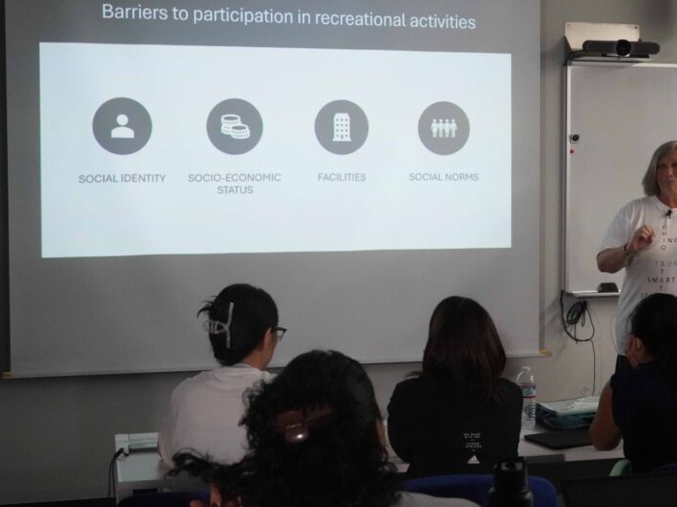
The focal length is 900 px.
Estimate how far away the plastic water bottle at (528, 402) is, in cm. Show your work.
Edges: (523, 366), (532, 428)
True size: about 24.4 cm
Size in pixels = sqrt((532 - 523)^2 + (428 - 366)^2) = 63 px
Distance = focal length * true size / size in pixels = 900 * 24.4 / 63 = 348.6 cm
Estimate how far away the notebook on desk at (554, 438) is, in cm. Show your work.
Edges: (525, 440), (589, 435)
True size: about 21.9 cm
Size in pixels = sqrt((589 - 525)^2 + (440 - 435)^2) = 64 px
Distance = focal length * true size / size in pixels = 900 * 21.9 / 64 = 308.0 cm
